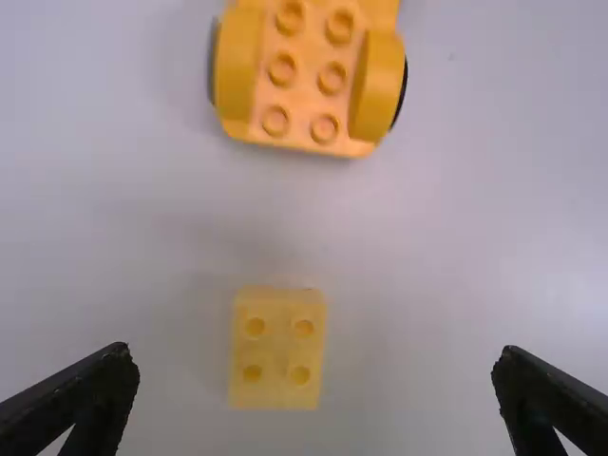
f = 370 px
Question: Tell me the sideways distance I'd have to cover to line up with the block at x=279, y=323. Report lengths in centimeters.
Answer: 1.2 cm to the left

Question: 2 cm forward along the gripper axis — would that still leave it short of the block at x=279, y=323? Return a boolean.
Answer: true

